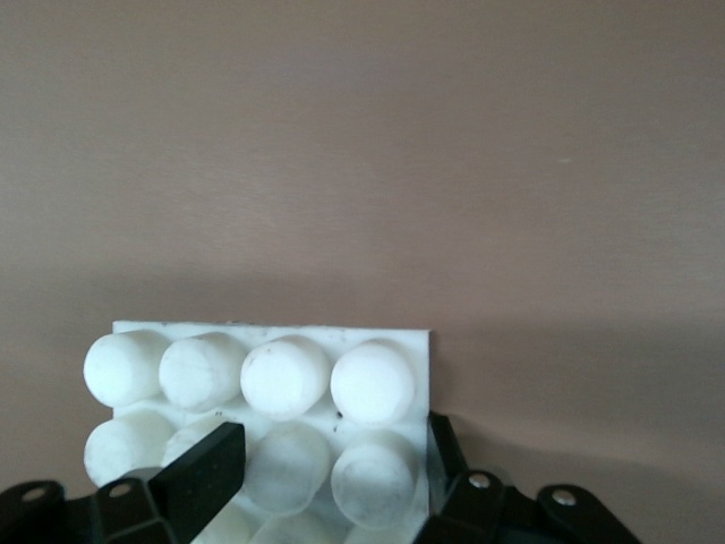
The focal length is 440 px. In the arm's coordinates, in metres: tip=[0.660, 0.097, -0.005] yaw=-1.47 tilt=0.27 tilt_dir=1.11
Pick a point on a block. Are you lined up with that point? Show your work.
Block: at (329, 401)
Spot straight below the gripper: (336, 433)
Offset right in the picture ≈ 0.002 m
Offset up in the picture ≈ 0.015 m
Picture right, in the arm's axes = (cos(yaw), sin(yaw)) = (cos(-1.47), sin(-1.47)) = (0.101, -0.995)
Picture up, in the arm's axes = (-sin(yaw), cos(yaw)) = (0.995, 0.101)
Move = offset right × picture right + offset up × picture up = 0.002 × (0.101, -0.995) + 0.015 × (0.995, 0.101) = (0.015, 0.000) m
Goal = tip + move = (0.660, 0.097) + (0.015, 0.000) = (0.675, 0.097) m
Distance to move = √(0.015² + 0.000²) = 0.015 m
Lined up (within 0.02 m)? 0.015 < 0.02, so yes
